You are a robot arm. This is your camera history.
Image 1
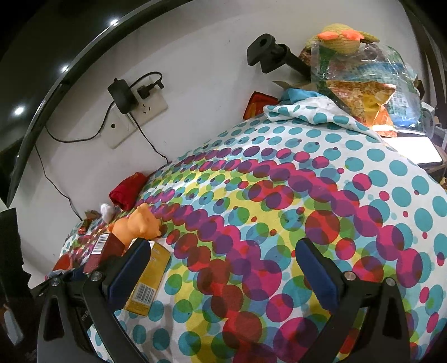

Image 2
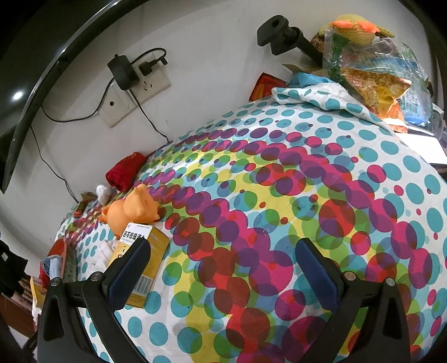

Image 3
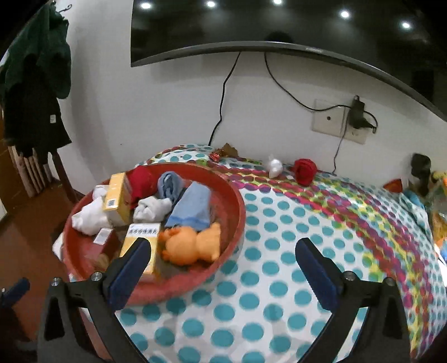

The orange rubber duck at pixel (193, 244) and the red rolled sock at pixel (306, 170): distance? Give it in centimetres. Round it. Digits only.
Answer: 31
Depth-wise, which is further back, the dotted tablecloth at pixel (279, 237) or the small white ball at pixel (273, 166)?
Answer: small white ball
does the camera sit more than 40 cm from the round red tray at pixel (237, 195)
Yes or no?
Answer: no
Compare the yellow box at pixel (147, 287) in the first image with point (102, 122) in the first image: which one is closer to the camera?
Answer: yellow box at pixel (147, 287) in the first image
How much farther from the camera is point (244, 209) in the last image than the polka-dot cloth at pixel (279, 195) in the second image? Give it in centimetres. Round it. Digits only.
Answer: 10
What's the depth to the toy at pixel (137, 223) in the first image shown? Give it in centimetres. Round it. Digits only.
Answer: 20
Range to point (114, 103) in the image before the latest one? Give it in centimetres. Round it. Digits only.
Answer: 28
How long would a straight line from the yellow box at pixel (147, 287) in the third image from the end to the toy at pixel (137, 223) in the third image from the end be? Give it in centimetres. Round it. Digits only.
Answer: 8
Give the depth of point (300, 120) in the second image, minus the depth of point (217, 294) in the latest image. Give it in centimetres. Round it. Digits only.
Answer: 4
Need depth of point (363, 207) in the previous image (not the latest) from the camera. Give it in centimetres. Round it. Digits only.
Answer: 11
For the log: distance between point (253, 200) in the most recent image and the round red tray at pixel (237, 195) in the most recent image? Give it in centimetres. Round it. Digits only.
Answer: 6
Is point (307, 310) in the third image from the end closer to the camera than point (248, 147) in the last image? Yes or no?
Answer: yes
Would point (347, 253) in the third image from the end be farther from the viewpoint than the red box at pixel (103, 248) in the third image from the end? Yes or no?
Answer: no
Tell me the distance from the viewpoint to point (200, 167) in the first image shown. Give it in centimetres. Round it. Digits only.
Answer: 31
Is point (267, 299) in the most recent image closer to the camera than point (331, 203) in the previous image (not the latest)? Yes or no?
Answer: no
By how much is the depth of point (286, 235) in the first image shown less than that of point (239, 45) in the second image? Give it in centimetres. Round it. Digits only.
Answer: 11
